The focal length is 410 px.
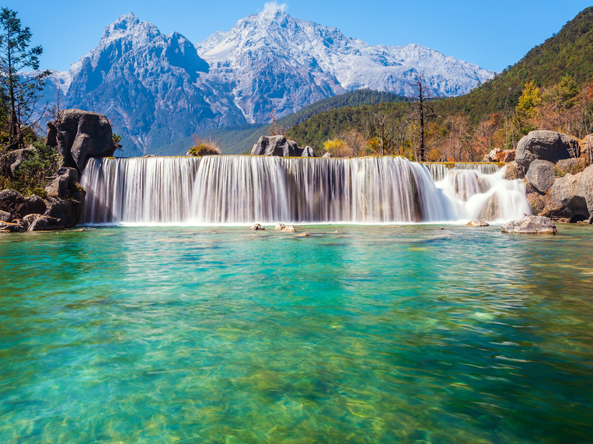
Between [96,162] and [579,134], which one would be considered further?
[579,134]

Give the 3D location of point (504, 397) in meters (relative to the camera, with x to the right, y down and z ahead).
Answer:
(1.53, 1.30, 3.19)

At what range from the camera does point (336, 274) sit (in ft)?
26.5

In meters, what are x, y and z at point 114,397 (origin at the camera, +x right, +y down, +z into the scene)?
(-1.40, 1.35, 3.07)

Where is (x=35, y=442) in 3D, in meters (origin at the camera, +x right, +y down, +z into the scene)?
(-1.62, 1.37, 2.47)

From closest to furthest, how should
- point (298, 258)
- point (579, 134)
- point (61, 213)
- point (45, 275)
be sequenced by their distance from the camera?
point (45, 275)
point (298, 258)
point (61, 213)
point (579, 134)

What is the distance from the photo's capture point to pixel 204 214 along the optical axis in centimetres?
2272

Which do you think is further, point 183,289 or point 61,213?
point 61,213

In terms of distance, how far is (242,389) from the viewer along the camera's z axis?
3249 millimetres

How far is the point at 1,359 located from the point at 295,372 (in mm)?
2744

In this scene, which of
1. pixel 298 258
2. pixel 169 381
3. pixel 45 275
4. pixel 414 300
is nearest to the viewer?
pixel 169 381

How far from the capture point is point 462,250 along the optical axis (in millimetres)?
11388

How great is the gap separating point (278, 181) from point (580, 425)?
2091 centimetres

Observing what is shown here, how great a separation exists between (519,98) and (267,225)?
188ft

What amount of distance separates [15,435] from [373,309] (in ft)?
13.8

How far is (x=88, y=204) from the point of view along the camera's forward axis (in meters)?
22.6

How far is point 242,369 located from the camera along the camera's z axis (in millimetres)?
3628

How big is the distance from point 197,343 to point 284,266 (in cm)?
469

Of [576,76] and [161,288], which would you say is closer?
[161,288]

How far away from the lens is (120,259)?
9786 millimetres

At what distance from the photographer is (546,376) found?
3598 millimetres

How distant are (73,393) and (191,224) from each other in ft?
62.4

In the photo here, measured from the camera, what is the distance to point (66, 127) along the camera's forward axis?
891 inches
